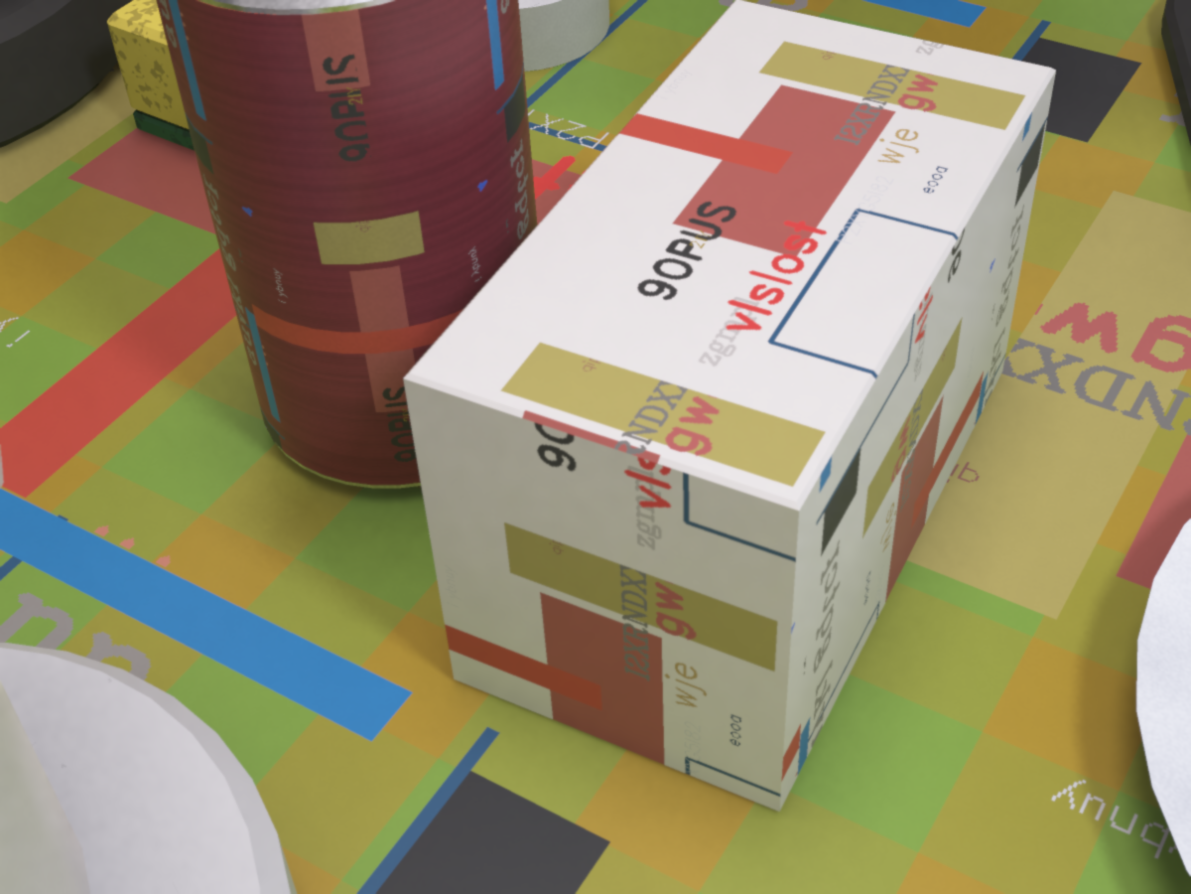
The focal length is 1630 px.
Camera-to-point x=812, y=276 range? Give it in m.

around 0.274 metres

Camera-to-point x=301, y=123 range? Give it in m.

around 0.285 metres

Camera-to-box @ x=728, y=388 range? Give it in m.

around 0.255 metres

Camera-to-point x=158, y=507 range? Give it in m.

around 0.354 metres

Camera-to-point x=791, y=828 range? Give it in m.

around 0.290 metres

